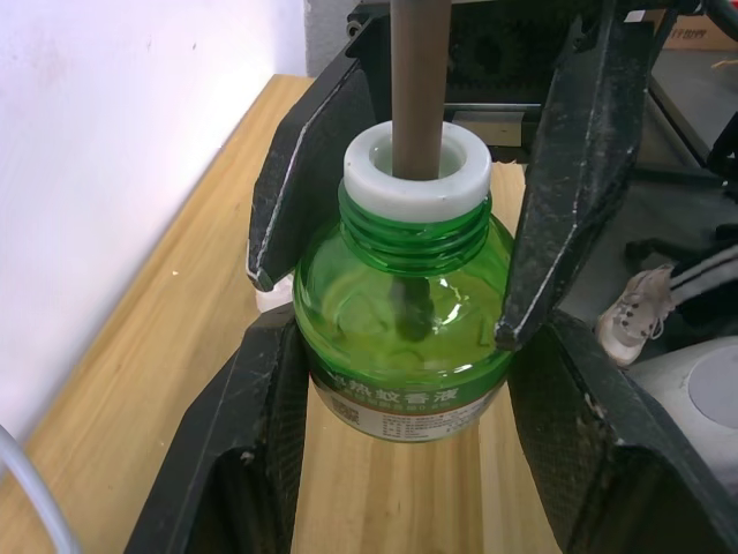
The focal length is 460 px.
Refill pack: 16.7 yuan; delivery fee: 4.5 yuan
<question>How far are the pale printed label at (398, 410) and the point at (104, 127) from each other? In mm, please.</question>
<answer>Approximately 291 mm.</answer>
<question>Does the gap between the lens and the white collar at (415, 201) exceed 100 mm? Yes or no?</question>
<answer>No.</answer>
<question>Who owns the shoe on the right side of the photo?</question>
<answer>Can't tell from the photo</answer>
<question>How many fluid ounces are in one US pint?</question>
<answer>16 US fluid ounces</answer>
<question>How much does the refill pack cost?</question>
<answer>The refill pack costs 16.7 yuan.</answer>
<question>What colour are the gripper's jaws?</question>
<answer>Black</answer>
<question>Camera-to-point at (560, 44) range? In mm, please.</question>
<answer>Approximately 96 mm.</answer>
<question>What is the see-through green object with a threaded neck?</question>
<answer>A bottle of liquid</answer>
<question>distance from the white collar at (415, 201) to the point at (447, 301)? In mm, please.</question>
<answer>Approximately 17 mm.</answer>
